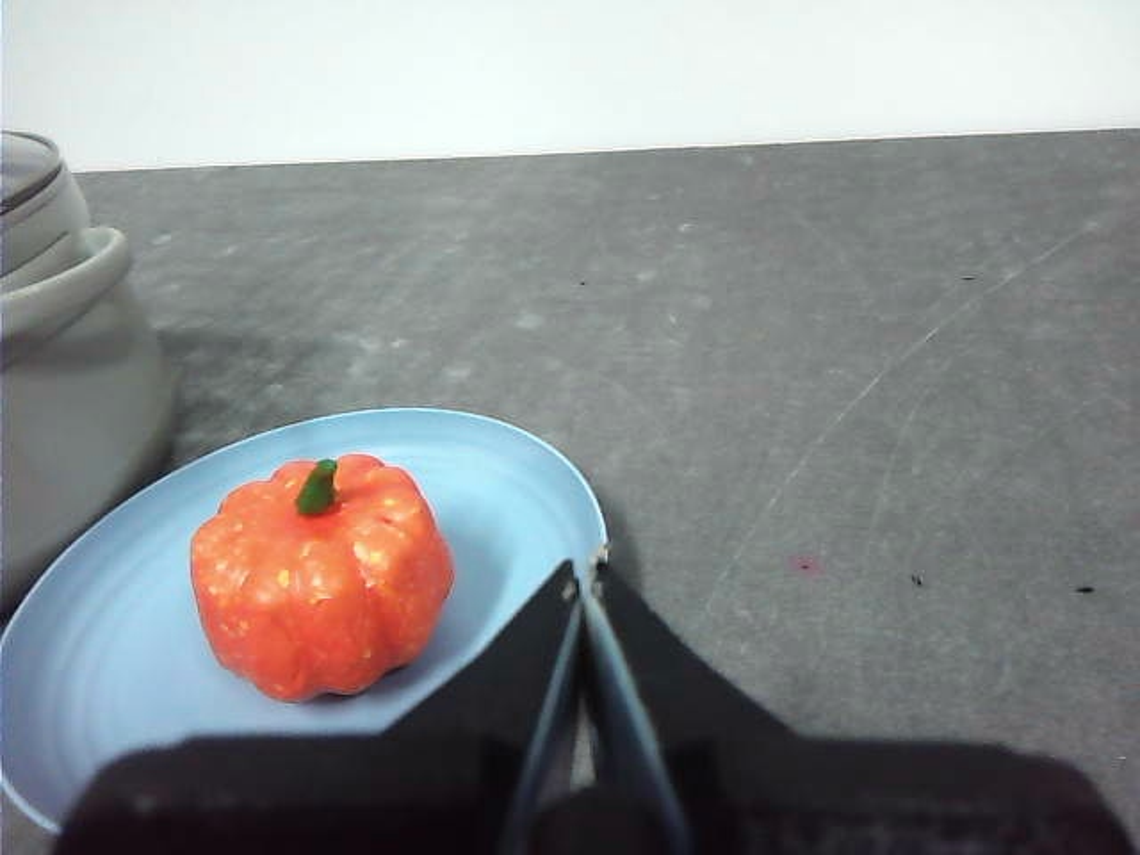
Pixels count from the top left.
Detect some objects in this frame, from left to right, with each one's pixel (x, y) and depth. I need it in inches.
- gray ceramic pot: [86, 392], 11.7 in
- light blue plate: [105, 658], 11.0 in
- orange toy pumpkin: [309, 579], 9.0 in

